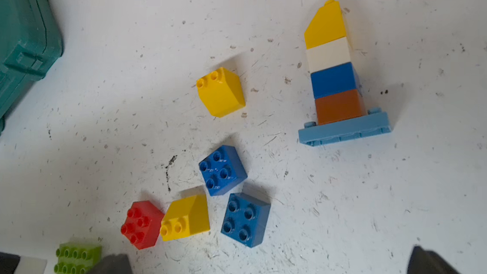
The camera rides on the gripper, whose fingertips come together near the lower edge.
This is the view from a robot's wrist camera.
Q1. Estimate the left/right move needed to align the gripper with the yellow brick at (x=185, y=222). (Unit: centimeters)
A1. Left by 7.1 centimetres

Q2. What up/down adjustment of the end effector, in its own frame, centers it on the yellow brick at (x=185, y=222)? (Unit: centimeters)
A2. Down by 10.8 centimetres

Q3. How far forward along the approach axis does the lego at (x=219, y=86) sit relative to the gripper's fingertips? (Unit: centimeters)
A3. 18.2 centimetres

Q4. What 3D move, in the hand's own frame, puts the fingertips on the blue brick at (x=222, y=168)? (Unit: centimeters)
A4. Left by 3.9 centimetres, down by 6.9 centimetres, forward by 14.1 centimetres

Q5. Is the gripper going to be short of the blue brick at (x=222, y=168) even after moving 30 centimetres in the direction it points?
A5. No

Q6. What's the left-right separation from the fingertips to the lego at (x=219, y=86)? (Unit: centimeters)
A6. Left by 4.3 centimetres

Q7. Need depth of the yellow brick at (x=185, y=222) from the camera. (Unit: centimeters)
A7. 25.3 centimetres

